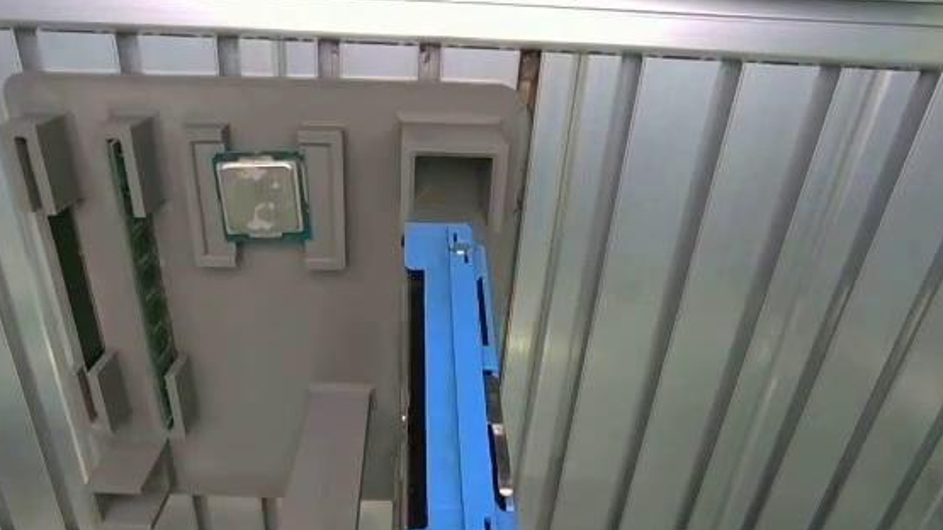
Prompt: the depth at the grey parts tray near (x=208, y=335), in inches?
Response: The camera is 12.6in from the grey parts tray near (x=208, y=335).

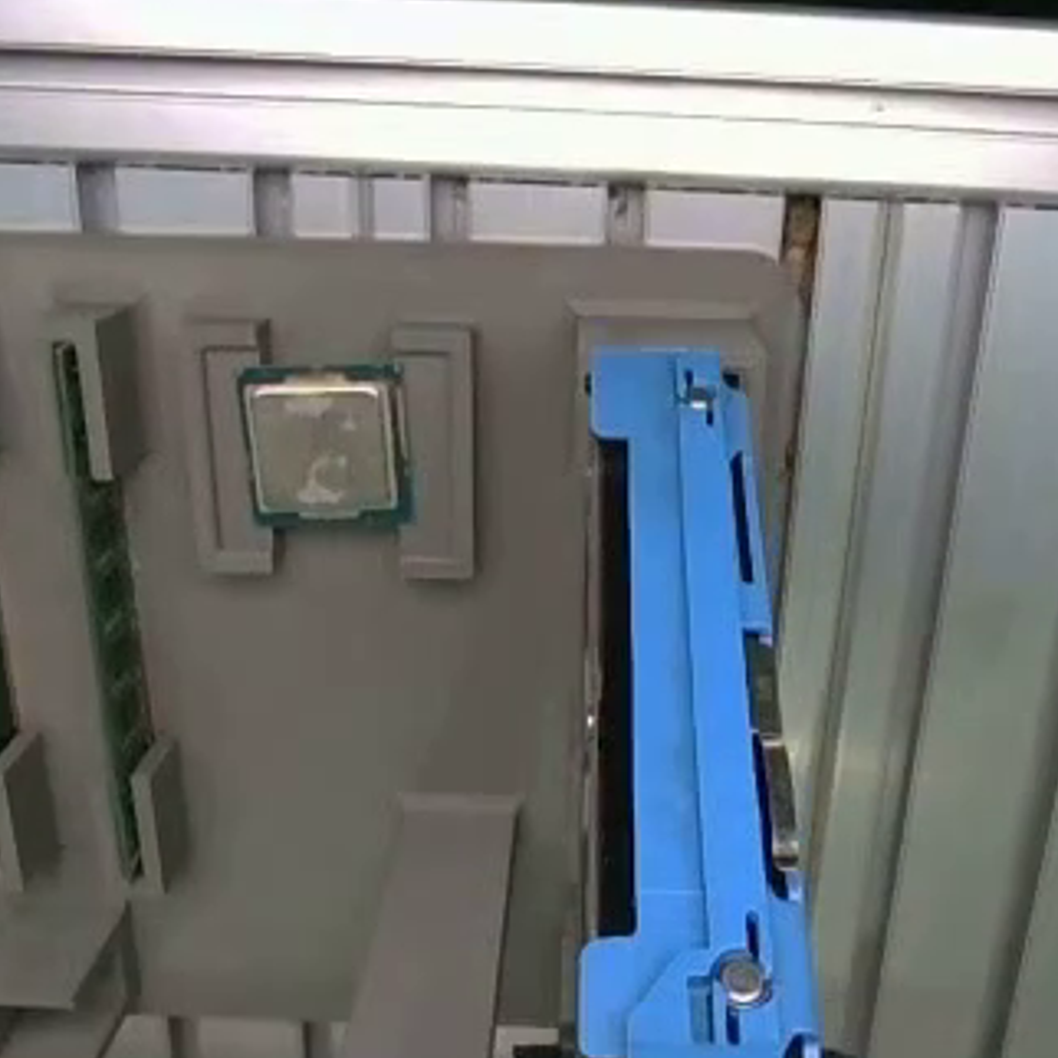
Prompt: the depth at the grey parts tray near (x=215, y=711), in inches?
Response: The camera is 13.1in from the grey parts tray near (x=215, y=711).

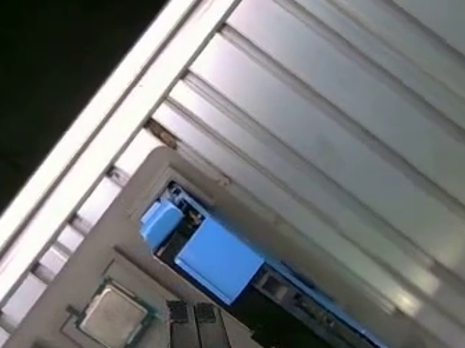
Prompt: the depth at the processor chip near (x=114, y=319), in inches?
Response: The camera is 13.1in from the processor chip near (x=114, y=319).

